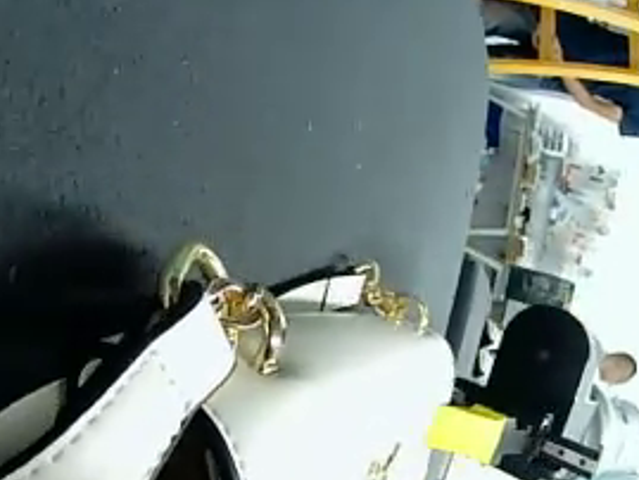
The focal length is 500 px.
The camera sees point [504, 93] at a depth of 479.1 cm.
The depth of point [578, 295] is 449.0 cm.
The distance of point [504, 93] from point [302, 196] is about 520.2 cm.
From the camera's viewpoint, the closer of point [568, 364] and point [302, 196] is point [302, 196].
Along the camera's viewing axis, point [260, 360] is 12.2 cm out.
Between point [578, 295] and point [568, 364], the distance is 484.1 cm.
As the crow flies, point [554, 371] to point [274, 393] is 25.9 cm.
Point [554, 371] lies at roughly 30.2 cm from the camera.
